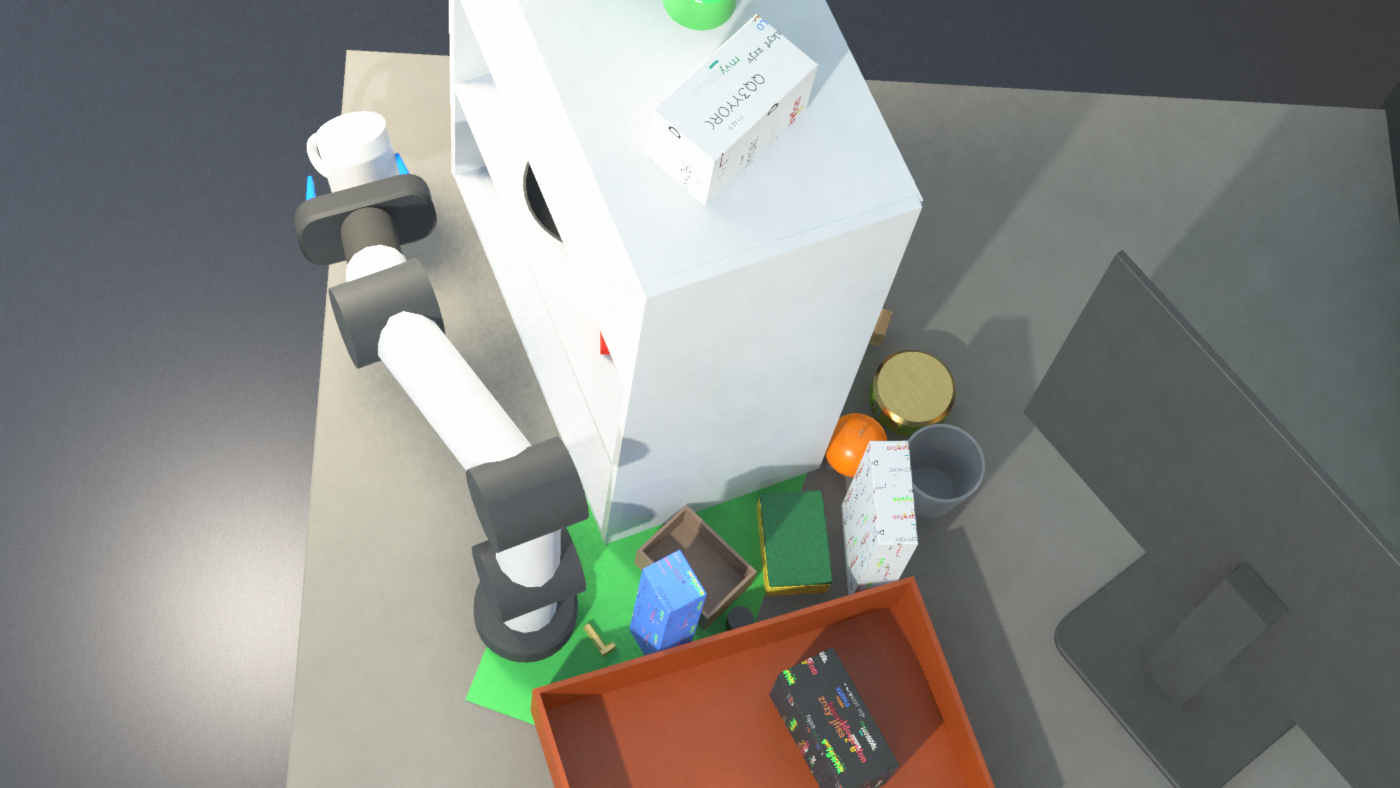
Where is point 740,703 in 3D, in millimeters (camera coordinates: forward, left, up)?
(2189, -39, -297)

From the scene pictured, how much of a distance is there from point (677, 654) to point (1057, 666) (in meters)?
0.386

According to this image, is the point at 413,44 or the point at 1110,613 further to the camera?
the point at 413,44

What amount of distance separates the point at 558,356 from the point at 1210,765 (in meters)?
0.756

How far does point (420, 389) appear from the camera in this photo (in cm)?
197.0

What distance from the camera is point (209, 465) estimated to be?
2.882 m

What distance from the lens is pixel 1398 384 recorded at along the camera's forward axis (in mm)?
2394

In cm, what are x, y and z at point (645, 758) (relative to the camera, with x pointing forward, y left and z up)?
(215.9, 5.2, -34.5)

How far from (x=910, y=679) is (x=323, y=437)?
24.60 inches

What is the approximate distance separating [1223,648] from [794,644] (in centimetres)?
41.1

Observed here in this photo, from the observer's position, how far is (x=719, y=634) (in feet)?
7.016

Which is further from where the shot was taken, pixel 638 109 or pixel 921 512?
pixel 921 512

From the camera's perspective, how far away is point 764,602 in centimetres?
223.5

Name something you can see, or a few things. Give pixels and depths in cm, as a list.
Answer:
- tray (703, 558): 224.2 cm
- cup (943, 468): 229.8 cm

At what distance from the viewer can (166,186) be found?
9.934ft

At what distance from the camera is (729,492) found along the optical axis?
2.249 m

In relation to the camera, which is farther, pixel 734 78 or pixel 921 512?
pixel 921 512

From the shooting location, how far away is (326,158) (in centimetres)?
222.2
